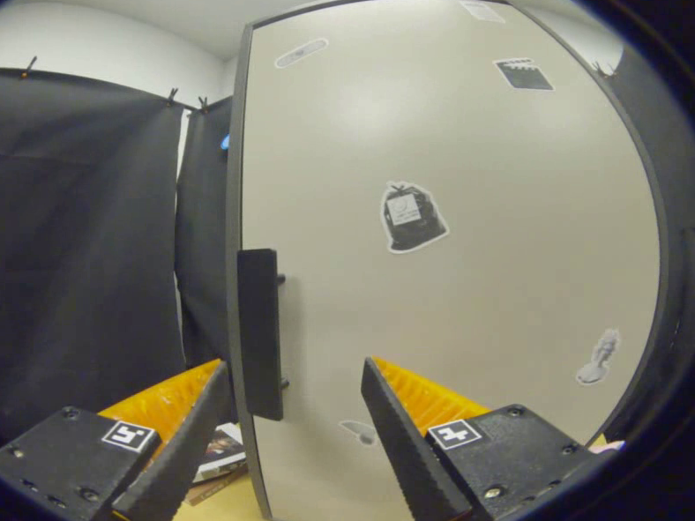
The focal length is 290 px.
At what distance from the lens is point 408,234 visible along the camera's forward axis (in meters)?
0.194

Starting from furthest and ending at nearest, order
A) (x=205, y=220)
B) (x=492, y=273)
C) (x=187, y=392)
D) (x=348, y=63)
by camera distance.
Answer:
(x=205, y=220) → (x=348, y=63) → (x=492, y=273) → (x=187, y=392)

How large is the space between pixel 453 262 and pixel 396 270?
1.60 inches

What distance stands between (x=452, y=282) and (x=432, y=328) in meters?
0.038

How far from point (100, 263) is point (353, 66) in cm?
95.9

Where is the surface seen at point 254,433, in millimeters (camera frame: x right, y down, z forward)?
(-86, 208, 234)

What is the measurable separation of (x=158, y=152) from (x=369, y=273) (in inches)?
42.05

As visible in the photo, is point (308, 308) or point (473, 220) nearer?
point (473, 220)

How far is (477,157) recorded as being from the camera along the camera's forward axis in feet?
0.582

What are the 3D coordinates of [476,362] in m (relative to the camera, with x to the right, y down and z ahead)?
(0.095, 0.080, 0.175)

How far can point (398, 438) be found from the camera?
0.284 ft

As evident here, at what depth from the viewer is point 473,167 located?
0.179 m

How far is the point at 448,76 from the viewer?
18.1cm

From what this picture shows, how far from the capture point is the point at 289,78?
23.1 centimetres

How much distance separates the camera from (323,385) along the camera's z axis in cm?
21.1

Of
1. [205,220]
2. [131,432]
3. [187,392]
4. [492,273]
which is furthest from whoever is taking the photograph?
[205,220]

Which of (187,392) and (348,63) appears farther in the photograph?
(348,63)

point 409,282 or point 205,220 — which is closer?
point 409,282

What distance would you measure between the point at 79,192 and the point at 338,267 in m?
1.078

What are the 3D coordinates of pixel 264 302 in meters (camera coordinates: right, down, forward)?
(-0.056, 0.033, 0.185)

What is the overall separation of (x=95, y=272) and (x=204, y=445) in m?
0.955

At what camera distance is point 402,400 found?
105 mm

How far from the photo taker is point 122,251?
699 millimetres
